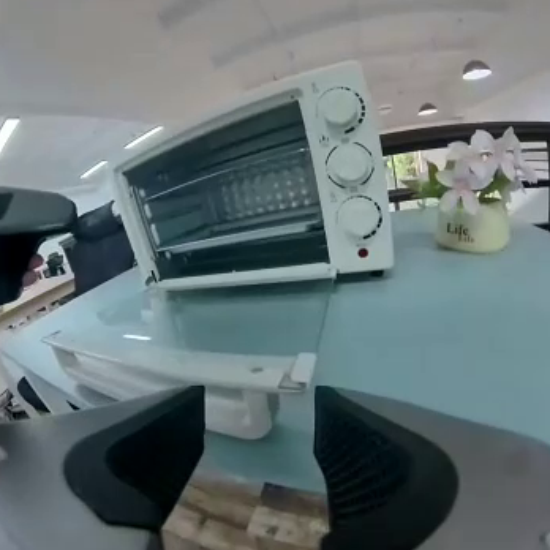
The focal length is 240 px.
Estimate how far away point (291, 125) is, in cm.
30.7
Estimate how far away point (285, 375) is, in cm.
11.6
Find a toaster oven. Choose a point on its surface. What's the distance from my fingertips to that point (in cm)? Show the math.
Where the fingertips would meet: pixel (244, 384), depth ~ 10.7 cm
Toaster oven: pixel (272, 188), depth ~ 53.8 cm
Ahead = object depth - fingertip depth = 53.8 - 10.7 = 43.1 cm
Right of the fingertips ~ 3.9 cm
Down from the fingertips ~ -24.8 cm
Straight-line distance = sqrt(ahead**2 + right**2 + down**2) = sqrt(43.1**2 + 3.9**2 + (-24.8)**2) = 49.9 cm
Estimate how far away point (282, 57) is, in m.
3.177
